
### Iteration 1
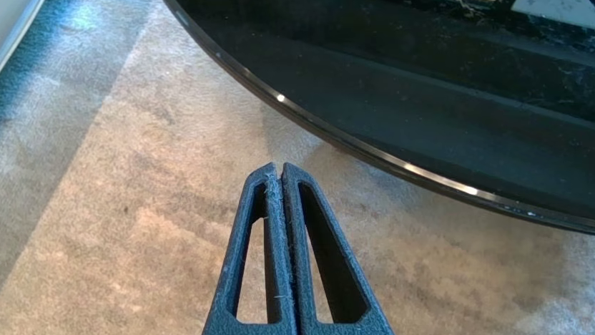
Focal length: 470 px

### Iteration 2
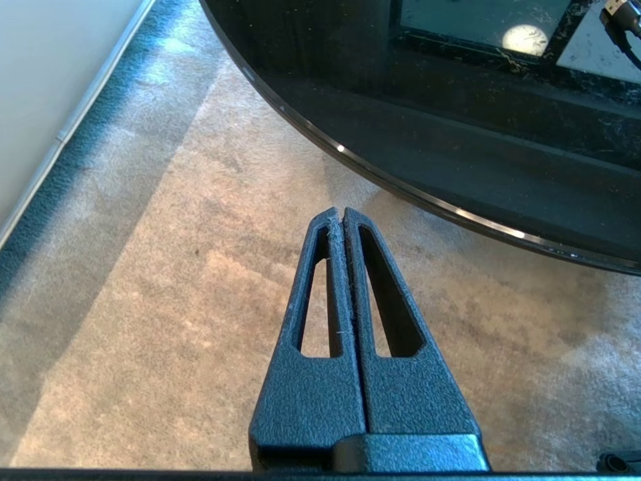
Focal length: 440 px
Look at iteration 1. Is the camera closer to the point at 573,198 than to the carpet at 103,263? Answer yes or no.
yes
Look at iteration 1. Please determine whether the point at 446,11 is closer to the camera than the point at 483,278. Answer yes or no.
yes
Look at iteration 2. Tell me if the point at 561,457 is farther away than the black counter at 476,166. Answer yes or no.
yes
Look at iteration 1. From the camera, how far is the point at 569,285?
70.3 centimeters
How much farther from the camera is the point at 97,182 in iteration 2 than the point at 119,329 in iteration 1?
18.4 centimeters
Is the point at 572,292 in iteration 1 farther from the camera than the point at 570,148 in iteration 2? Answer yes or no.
yes
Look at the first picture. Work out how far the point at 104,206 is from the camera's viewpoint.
73.9 centimeters
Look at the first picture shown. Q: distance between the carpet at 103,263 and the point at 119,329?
11.3 centimeters
